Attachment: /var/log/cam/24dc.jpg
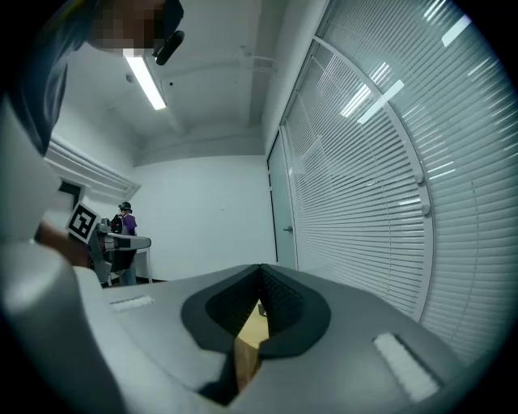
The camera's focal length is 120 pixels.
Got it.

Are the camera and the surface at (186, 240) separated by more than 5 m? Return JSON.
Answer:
{"value": false}
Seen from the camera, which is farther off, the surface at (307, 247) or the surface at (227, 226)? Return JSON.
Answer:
{"value": "surface at (227, 226)"}
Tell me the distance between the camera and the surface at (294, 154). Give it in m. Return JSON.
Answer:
{"value_m": 1.19}
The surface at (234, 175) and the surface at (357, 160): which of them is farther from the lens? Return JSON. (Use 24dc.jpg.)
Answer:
{"value": "surface at (234, 175)"}
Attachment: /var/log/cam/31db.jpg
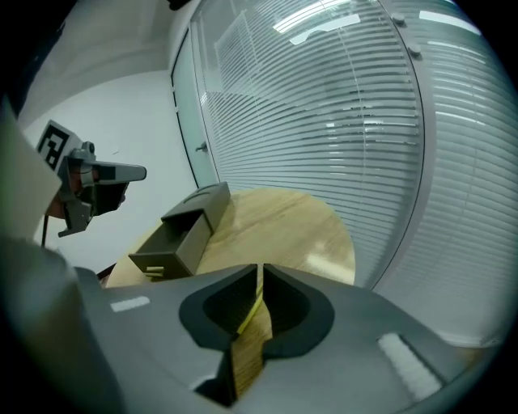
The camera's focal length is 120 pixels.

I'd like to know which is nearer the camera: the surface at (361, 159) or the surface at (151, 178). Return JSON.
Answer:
{"value": "surface at (361, 159)"}
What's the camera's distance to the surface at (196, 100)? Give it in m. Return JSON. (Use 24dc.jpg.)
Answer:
{"value_m": 1.77}
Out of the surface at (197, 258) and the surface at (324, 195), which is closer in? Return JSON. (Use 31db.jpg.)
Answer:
{"value": "surface at (197, 258)"}
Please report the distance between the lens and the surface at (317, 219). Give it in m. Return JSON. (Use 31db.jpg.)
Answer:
{"value_m": 0.24}
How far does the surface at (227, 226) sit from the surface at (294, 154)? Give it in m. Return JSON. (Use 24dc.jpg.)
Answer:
{"value_m": 1.59}
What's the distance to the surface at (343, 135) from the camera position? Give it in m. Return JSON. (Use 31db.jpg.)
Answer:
{"value_m": 0.29}
